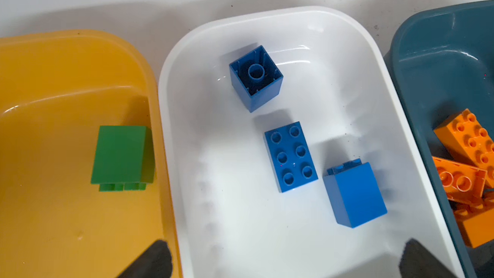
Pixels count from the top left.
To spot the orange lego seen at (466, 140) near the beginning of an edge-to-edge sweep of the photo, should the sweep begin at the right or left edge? right
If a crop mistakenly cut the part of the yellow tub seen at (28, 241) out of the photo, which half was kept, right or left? right
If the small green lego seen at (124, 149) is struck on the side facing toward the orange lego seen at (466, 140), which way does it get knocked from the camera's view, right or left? left
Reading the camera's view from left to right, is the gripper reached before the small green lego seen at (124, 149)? no
